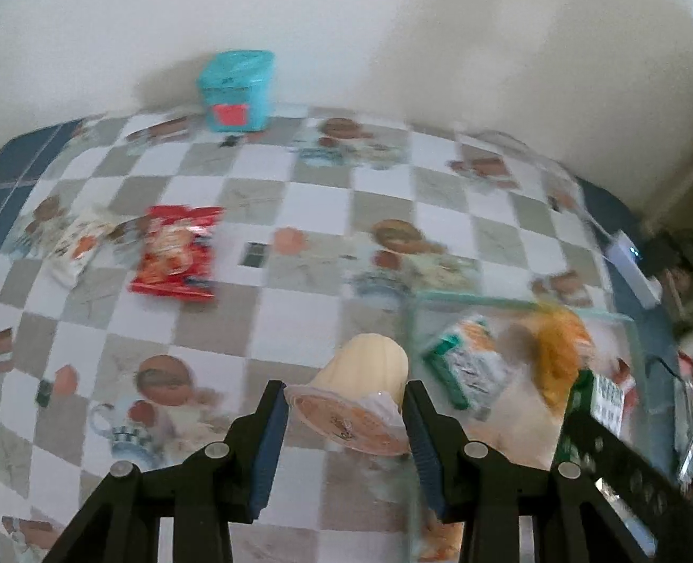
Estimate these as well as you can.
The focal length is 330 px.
(1) Which one is closer to the lens, the red packet near x=176, y=252 or the teal tub near x=236, y=90, in this image?
Solution: The red packet.
(2) Which one is closer to the lens, the jelly cup near x=359, y=392 or the pale wrapper near x=75, y=247, in this image?
Solution: The jelly cup.
(3) Which one is closer to the lens, the checked tablecloth near x=290, y=218 or the surface at x=203, y=273, in this image?
Solution: The surface at x=203, y=273.
(4) Which one is closer to the lens, the surface at x=120, y=122 or the surface at x=375, y=278, in this image?
Solution: The surface at x=375, y=278.
(5) Pick the farther one: the surface at x=579, y=85 or the surface at x=96, y=237.
Solution: The surface at x=579, y=85.
(6) From the camera, how far is the surface at x=287, y=228, in m?
Solution: 0.293 meters.
